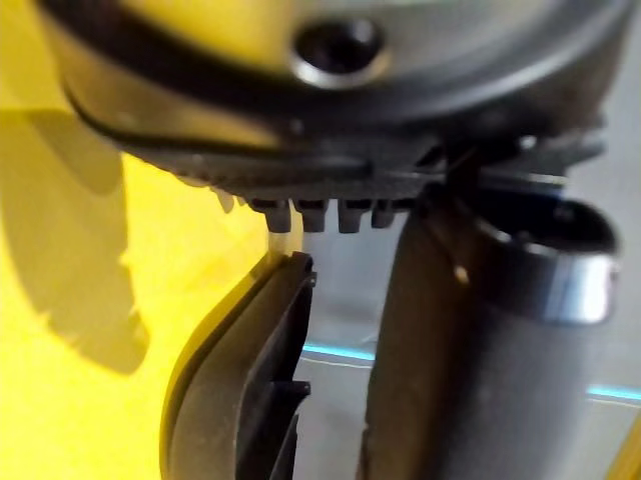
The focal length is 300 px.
camera to pixel x=82, y=419 distance pls

roughly 10.7 cm

distance pixel x=68, y=337 and pixel x=221, y=141

roughly 9.1 cm

Check the photo: how much farther is pixel x=241, y=300 than pixel x=406, y=162?

roughly 15.3 cm

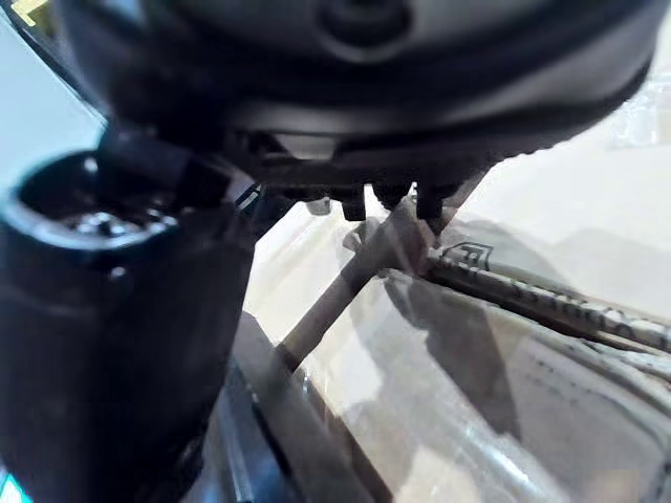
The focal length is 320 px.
camera to pixel x=81, y=18 distance pls

roughly 4.0 cm

distance pixel x=552, y=445 and pixel x=591, y=476

roughly 1.1 cm

Check the photo: how much farther is pixel x=341, y=255 than pixel x=640, y=423?

roughly 9.0 cm

